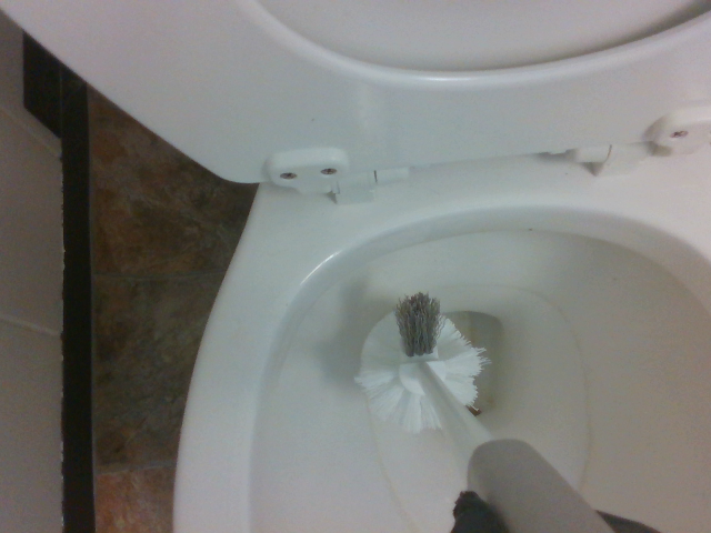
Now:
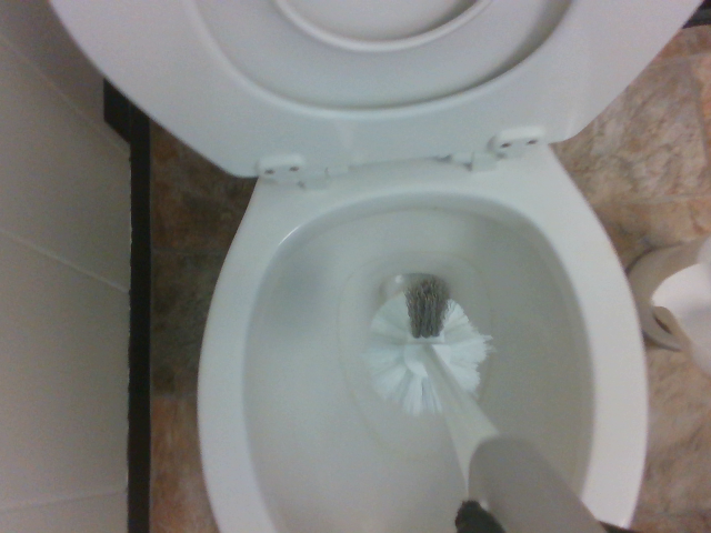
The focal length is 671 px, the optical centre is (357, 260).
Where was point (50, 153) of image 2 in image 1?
out of view
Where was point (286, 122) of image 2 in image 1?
[329, 89]
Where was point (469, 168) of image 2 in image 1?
[593, 170]
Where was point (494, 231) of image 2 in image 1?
[606, 261]
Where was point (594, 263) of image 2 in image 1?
out of view
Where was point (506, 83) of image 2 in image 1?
out of view
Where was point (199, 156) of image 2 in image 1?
[154, 153]
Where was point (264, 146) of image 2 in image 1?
[285, 132]
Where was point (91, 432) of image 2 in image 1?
out of view
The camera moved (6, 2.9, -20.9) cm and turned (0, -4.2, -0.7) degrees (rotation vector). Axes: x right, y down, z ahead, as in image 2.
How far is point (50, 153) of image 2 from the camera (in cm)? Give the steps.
Match in image 1: out of view, so can't triangulate
Depth ≈ 74.0 cm
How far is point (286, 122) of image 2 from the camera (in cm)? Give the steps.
Match in image 1: (329, 89)
Lens distortion: small
With the camera's turn undone = (329, 89) rotated by (0, 4.2, 0.7) degrees = (380, 89)
Disparity in x = 380 - 286 = 94 px
Pixels from centre = 380 - 357 = 23 px
Depth = (focal length × move right - pixels from centre × move ahead) / disparity = (671 × 6 - 23 × (-20.9)) / 94 = (4026 - (-480.7)) / 94 = 4506.7 / 94 = 47.9 cm
